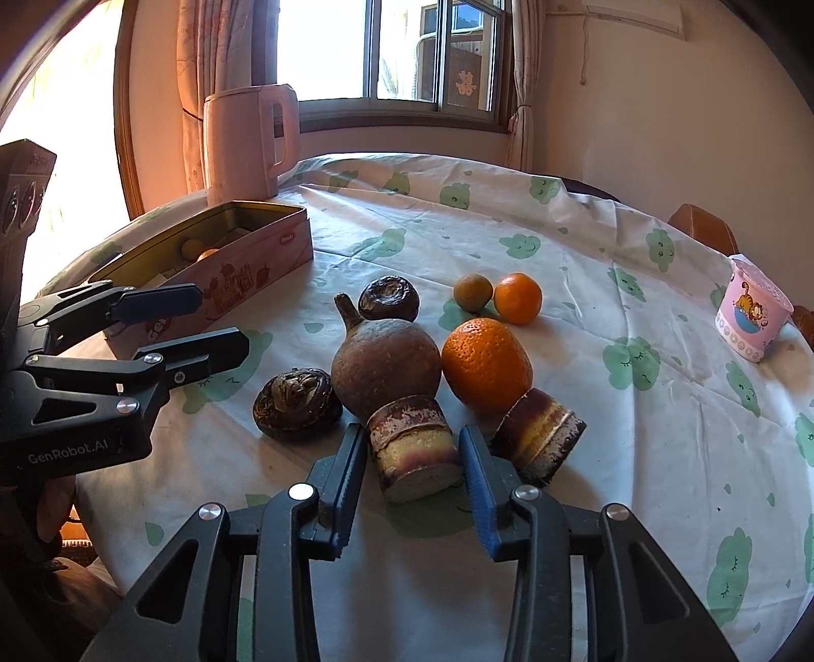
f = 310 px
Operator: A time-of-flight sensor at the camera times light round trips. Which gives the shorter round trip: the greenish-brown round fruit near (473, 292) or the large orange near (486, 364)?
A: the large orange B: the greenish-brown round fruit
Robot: A
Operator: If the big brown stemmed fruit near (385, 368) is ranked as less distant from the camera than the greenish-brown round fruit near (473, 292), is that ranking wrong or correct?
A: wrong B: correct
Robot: B
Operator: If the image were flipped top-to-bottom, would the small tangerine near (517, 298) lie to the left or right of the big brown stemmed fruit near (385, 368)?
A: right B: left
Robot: A
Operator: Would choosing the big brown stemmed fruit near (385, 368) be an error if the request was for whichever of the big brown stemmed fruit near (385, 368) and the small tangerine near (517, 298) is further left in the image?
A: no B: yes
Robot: A
